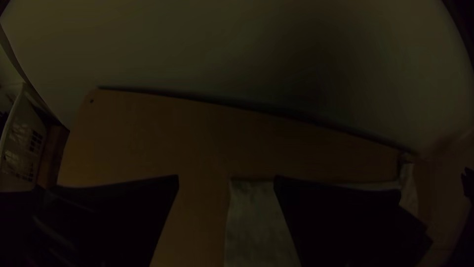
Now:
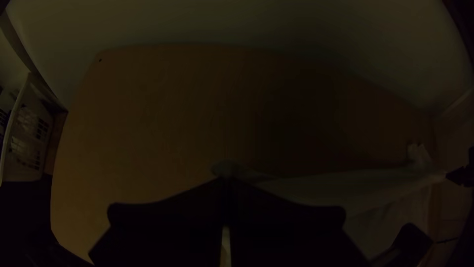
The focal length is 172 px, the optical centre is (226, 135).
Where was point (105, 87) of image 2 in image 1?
[98, 139]
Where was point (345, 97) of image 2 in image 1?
[347, 163]
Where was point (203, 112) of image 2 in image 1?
[201, 191]
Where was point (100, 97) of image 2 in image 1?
[93, 150]
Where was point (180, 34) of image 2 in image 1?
[179, 82]
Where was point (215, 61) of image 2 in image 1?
[216, 124]
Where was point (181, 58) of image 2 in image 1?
[180, 115]
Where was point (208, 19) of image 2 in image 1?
[213, 70]
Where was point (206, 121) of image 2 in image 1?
[203, 201]
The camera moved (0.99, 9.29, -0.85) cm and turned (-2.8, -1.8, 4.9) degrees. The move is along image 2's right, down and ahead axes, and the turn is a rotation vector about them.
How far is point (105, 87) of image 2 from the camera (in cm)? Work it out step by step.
Same point in image 1: (98, 139)
Lens distortion: too large to triangulate
Depth: about 22.7 cm
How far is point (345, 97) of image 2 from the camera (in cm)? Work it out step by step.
Same point in image 1: (347, 163)
Lens distortion: too large to triangulate
Depth: about 26.1 cm
